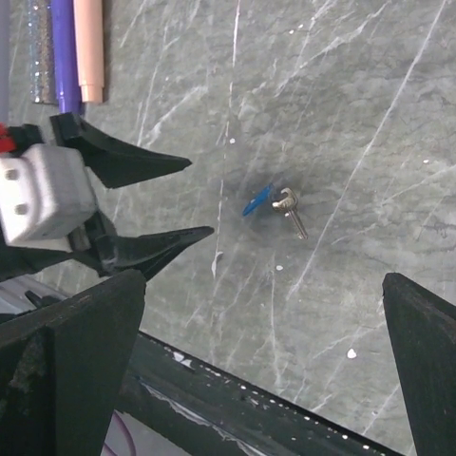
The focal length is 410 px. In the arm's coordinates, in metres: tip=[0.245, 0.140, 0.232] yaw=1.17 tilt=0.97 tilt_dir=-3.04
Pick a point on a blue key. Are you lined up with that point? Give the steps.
Blue key: pixel (265, 194)
Spot straight below the gripper: (430, 236)
Gap right in the picture ≈ -0.156 m
Gap up in the picture ≈ 0.035 m
Picture right, in the arm's axes = (cos(yaw), sin(yaw)) = (cos(1.17), sin(1.17)) = (0.390, 0.921)
Picture up, in the arm's axes = (-sin(yaw), cos(yaw)) = (-0.921, 0.390)
Move = gap right * picture right + gap up * picture up = -0.156 * (0.390, 0.921) + 0.035 * (-0.921, 0.390) = (-0.093, -0.130) m
Target = tip + move = (0.245, 0.140) + (-0.093, -0.130) = (0.152, 0.010) m
Length of the move = sqrt((-0.093)^2 + (-0.130)^2) = 0.160 m
Lined up (within 0.02 m)? 0.160 >= 0.02, so no
